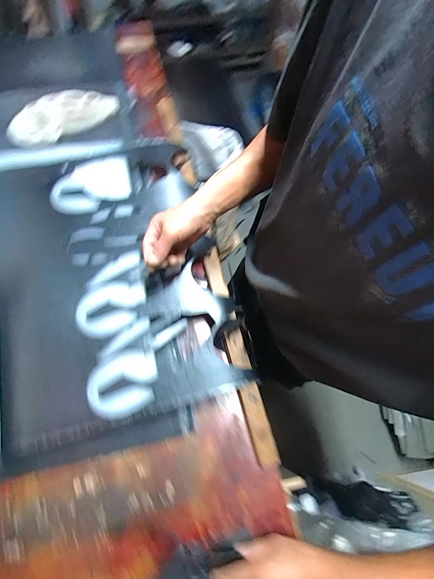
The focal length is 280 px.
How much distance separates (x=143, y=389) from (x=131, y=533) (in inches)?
8.61

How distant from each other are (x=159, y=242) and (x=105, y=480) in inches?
15.76

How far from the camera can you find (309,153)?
287 mm

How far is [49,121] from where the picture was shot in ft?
2.31

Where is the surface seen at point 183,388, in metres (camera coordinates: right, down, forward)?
(-0.058, 0.171, 0.469)

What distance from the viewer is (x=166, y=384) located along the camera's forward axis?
0.47 meters

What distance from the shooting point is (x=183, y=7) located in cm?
183.5

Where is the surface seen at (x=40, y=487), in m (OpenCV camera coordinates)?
(-0.289, 0.325, 0.433)

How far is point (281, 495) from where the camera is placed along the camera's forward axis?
0.46 m

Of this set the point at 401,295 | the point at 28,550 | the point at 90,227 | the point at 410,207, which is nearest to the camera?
the point at 410,207

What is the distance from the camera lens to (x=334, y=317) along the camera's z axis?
305mm

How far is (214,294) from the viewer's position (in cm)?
54.6

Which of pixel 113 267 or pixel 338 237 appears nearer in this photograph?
pixel 338 237

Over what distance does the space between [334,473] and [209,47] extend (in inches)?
96.65

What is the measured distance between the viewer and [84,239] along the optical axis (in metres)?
0.57

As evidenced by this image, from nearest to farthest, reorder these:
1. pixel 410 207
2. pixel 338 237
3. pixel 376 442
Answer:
pixel 410 207 < pixel 338 237 < pixel 376 442

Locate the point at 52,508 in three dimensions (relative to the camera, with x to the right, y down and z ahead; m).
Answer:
(-0.265, 0.352, 0.425)

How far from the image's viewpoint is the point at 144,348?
48.8 cm

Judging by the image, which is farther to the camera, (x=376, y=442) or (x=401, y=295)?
(x=376, y=442)

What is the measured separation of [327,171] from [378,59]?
0.08 m

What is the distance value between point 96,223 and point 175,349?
31.4 centimetres

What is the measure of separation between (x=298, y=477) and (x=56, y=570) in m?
0.48
